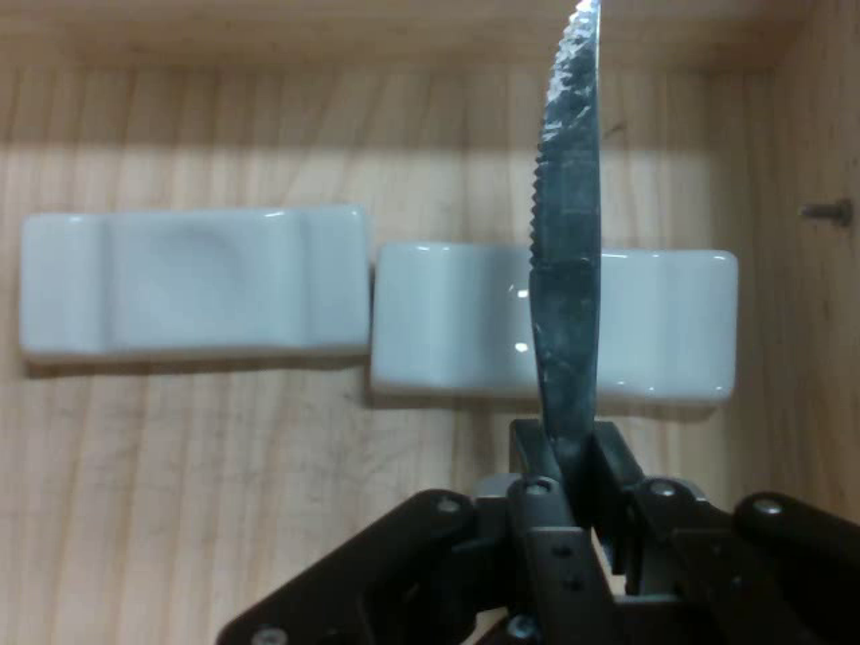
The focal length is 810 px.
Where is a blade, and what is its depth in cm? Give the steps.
Location: (566, 225)
Edge pixels: (533, 253), (600, 254)
Span in pixels = sqrt((600 - 533)^2 + (254 - 253)^2) = 67 px
True span ≈ 1.4 cm
Depth = focal length * true span / span in pixels = 810 * 1.4 / 67 = 16.9 cm
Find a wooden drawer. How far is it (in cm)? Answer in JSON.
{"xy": [168, 491], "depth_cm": 24.2}
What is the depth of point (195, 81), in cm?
27.3
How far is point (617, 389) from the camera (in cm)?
23.1
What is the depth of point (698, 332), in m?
0.231
